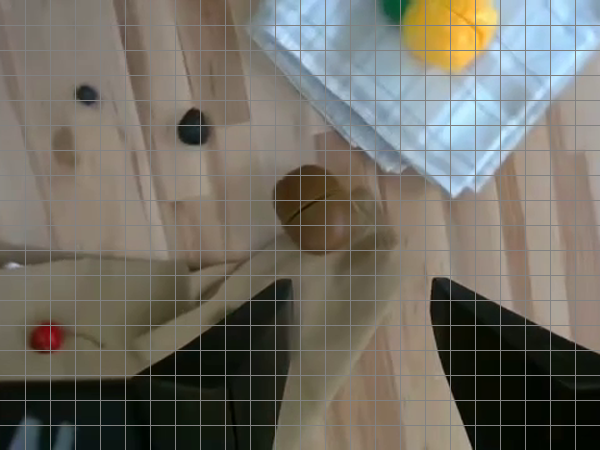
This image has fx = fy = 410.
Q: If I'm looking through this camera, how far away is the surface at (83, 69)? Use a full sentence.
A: Relative to the camera, the surface at (83, 69) sits at a depth of 12.9 inches.
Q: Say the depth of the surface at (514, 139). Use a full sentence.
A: Seen from the camera, the surface at (514, 139) lies at a depth of 11.4 inches.
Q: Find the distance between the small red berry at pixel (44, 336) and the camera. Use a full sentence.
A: The camera's distance to the small red berry at pixel (44, 336) comes out to 13.4 inches.
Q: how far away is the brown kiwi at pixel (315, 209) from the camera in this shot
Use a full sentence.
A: The distance between the lens and the brown kiwi at pixel (315, 209) is 10.8 inches.
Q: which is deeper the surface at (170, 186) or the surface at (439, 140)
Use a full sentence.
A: Between the surface at (439, 140) and the surface at (170, 186), the one that lies farther from the camera is the surface at (170, 186).
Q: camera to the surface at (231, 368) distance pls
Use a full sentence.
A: The depth at the surface at (231, 368) is 2.5 inches.
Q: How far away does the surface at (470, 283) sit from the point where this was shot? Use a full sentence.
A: In camera coordinates, the surface at (470, 283) has a depth of 12.4 inches.
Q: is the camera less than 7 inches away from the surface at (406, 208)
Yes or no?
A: No.
